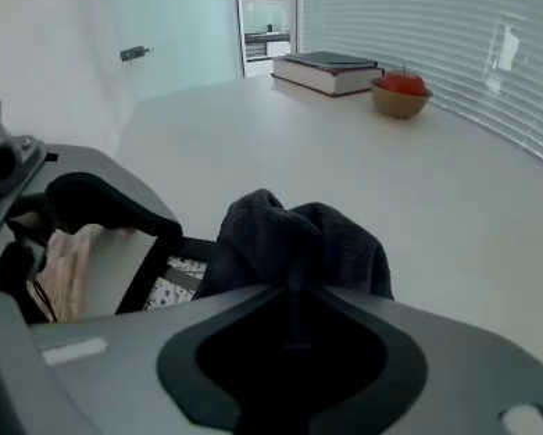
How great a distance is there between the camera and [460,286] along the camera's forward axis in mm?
114

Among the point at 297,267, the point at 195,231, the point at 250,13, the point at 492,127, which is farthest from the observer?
the point at 250,13

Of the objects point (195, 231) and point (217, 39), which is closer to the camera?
point (195, 231)

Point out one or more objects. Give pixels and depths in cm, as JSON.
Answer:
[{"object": "dark cloth", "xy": [303, 235], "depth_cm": 11.5}]

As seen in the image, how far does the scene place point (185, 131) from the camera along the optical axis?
314 mm

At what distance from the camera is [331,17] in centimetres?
53.2

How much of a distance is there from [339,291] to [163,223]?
12.2 cm

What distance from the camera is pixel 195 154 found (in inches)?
10.22

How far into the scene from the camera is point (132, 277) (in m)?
0.15

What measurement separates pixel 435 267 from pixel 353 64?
0.45m

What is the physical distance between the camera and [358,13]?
1.413 feet

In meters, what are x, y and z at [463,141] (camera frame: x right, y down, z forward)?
(0.315, -0.117, 0.245)

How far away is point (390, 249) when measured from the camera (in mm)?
145

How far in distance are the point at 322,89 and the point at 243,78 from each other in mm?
292

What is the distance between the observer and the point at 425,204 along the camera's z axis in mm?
169

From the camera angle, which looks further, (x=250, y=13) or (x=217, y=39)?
(x=250, y=13)

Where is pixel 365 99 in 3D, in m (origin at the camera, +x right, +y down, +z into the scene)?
(0.199, -0.250, 0.373)

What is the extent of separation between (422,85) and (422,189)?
0.713 ft
